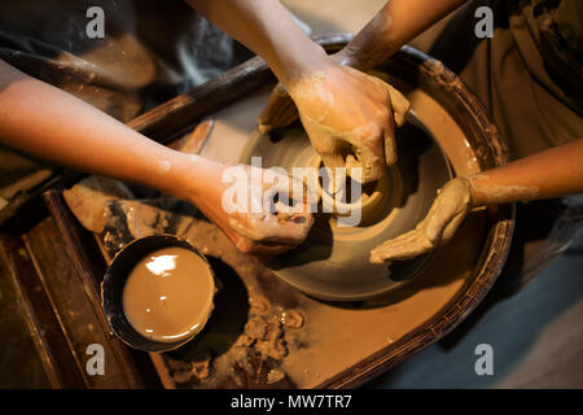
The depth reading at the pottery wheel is 507 mm.
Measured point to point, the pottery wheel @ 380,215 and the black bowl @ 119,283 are 335 mm apart.
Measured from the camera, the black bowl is 525 mm away.
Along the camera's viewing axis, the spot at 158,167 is 469 mm out.
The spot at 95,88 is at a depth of 561 mm.
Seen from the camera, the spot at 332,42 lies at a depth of 545 mm.
